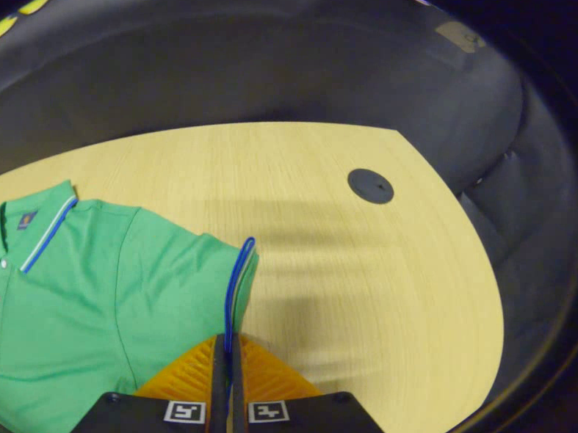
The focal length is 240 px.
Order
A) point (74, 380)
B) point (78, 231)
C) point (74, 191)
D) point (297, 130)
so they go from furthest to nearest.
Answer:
1. point (297, 130)
2. point (74, 191)
3. point (78, 231)
4. point (74, 380)

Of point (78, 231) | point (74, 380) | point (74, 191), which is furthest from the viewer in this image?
point (74, 191)

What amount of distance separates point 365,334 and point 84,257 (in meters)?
0.231

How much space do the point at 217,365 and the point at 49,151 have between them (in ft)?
1.401

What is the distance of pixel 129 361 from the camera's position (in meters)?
0.100

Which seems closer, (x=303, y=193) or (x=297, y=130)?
(x=303, y=193)

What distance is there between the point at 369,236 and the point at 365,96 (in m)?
0.240

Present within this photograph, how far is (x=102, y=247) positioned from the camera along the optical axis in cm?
14.8

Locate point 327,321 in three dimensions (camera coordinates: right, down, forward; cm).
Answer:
(3.0, 7.8, 14.5)

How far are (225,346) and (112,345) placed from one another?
0.085 m

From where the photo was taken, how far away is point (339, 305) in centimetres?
15.3

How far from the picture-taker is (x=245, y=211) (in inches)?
7.67

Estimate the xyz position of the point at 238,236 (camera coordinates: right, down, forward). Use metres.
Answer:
(-0.039, 0.018, 0.177)

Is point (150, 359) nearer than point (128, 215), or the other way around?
point (150, 359)

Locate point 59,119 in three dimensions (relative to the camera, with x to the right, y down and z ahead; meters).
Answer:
(-0.304, -0.177, 0.185)

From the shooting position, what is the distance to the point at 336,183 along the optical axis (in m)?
0.234

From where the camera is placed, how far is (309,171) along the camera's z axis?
0.241m

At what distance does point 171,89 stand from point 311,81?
178 millimetres

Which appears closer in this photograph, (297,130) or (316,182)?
(316,182)

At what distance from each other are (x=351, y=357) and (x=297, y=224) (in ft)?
0.404

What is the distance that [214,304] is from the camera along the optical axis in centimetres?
14.3

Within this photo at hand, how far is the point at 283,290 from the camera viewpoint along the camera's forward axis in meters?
0.155

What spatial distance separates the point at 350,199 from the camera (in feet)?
0.731
